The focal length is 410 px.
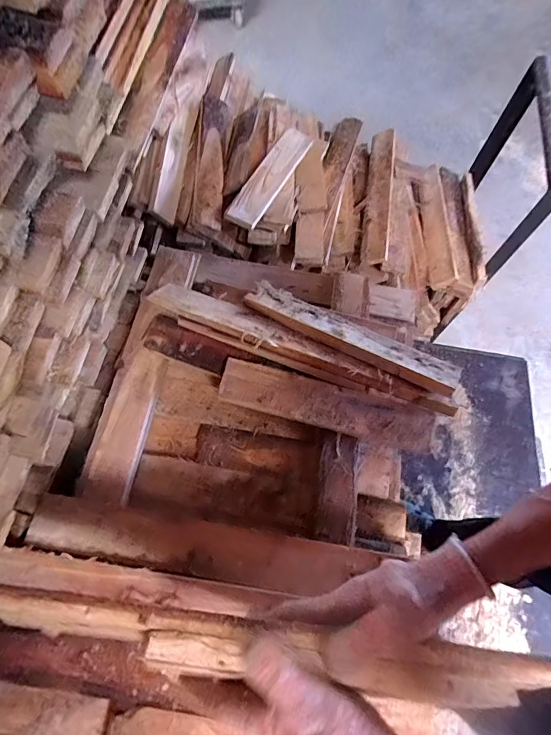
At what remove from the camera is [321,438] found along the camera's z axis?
643 millimetres

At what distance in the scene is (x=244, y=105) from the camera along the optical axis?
1.128m

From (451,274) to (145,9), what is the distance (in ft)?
2.982

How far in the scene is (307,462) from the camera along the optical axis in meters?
0.637

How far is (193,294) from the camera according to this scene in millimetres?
653

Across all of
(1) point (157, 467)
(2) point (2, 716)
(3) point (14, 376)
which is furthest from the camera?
(1) point (157, 467)

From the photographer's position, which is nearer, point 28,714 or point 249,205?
point 28,714

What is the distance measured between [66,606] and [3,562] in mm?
214

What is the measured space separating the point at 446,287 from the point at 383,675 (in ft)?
2.921

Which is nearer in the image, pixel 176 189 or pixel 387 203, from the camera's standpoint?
pixel 176 189

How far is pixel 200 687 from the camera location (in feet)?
1.151

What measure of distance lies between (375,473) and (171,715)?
0.392 metres

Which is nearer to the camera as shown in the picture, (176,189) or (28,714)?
(28,714)

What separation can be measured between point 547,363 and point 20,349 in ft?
7.583

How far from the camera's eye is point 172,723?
0.439m

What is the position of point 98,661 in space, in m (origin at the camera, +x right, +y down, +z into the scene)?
(-0.194, 0.322, 0.457)

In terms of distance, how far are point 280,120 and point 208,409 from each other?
776 millimetres

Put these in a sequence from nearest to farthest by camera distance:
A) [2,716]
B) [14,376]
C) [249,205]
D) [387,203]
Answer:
[14,376]
[2,716]
[249,205]
[387,203]

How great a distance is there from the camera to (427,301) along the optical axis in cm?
107.5

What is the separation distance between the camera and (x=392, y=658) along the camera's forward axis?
0.339 metres

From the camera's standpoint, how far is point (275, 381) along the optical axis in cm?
60.7

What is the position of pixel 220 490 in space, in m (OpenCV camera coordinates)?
(-0.081, 0.181, 0.614)

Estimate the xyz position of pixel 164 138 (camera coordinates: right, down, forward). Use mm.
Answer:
(-247, -510, 915)
